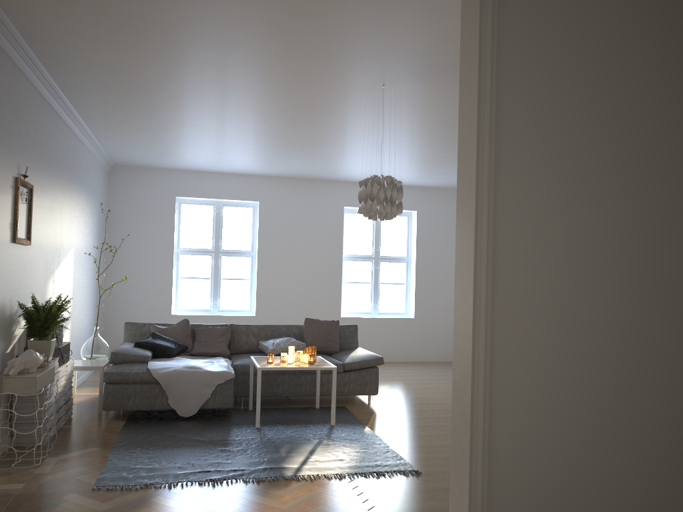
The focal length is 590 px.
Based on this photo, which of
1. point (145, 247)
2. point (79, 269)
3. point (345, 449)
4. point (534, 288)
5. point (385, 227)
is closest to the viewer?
point (534, 288)

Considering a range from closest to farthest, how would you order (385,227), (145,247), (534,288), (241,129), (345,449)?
(534,288) < (345,449) < (241,129) < (145,247) < (385,227)

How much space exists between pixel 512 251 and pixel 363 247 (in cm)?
756

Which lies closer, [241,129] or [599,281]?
[599,281]

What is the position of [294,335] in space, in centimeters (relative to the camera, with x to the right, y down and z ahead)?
(-53, 78, 662)

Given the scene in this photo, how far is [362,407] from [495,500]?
157 inches

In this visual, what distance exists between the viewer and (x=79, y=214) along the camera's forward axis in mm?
6477

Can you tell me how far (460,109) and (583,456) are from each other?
49.2 inches

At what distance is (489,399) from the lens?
1.89 metres

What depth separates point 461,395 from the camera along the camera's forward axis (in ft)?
6.43

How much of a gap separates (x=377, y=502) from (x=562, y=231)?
2050 millimetres

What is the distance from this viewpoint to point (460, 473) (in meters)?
1.95

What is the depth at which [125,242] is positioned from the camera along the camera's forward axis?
839 cm

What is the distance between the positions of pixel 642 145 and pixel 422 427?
11.7 feet

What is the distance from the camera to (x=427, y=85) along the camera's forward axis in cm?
461

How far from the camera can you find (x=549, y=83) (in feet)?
6.51

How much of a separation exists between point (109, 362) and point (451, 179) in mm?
5437

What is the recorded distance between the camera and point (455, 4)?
3270 millimetres

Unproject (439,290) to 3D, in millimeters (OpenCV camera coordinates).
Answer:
(1571, 402, 9511)

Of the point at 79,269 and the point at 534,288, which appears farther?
the point at 79,269

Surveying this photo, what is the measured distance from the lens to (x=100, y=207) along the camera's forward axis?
25.6 ft

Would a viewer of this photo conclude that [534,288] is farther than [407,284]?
No

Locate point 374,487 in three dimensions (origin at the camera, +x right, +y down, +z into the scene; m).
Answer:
(0.20, 1.34, 3.57)
